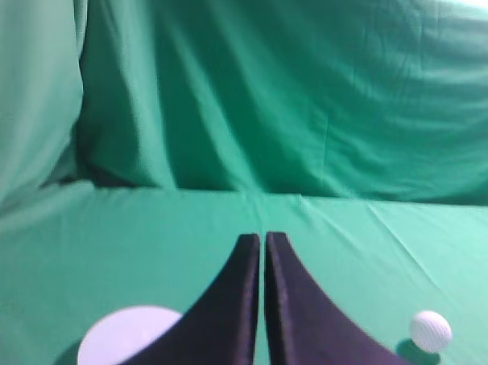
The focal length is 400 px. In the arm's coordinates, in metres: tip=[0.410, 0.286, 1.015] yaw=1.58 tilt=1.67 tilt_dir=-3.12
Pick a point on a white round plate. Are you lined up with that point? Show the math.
White round plate: at (126, 337)
Where the gripper would land, going straight down: below the image
Gap right in the image ≈ -0.103 m
Gap up in the image ≈ 0.210 m
Image right, in the arm's axes = (cos(yaw), sin(yaw)) = (cos(1.58), sin(1.58)) = (-0.009, 1.000)
Image up, in the arm's axes = (-sin(yaw), cos(yaw)) = (-1.000, -0.009)
Move = gap right * image right + gap up * image up = -0.103 * (-0.009, 1.000) + 0.210 * (-1.000, -0.009) = (-0.209, -0.105) m
Target = tip + move = (0.410, 0.286) + (-0.209, -0.105) = (0.201, 0.181) m
Length of the move = sqrt((-0.209)^2 + (-0.105)^2) = 0.234 m
Lined up (within 0.02 m)? 0.234 >= 0.02, so no
